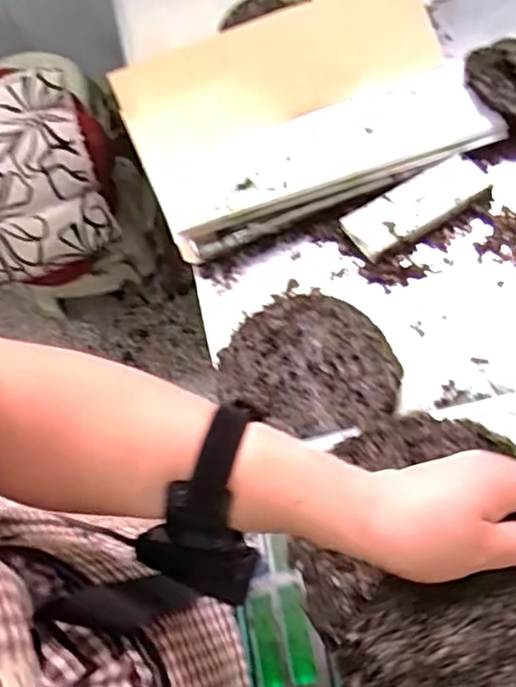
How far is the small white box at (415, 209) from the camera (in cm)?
85.5
